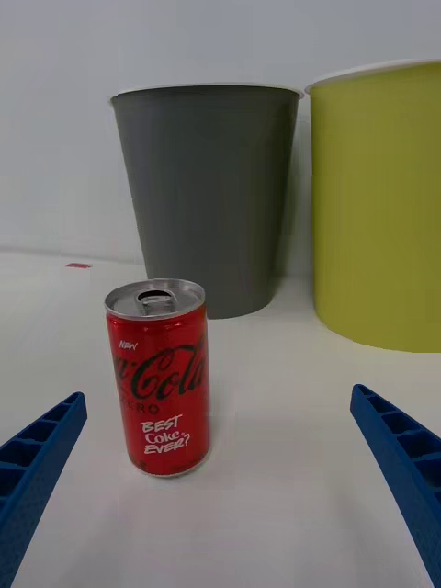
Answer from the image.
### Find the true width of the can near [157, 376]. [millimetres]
48 millimetres

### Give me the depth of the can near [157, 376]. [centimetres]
17.6 centimetres

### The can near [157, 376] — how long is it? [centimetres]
10.9 centimetres

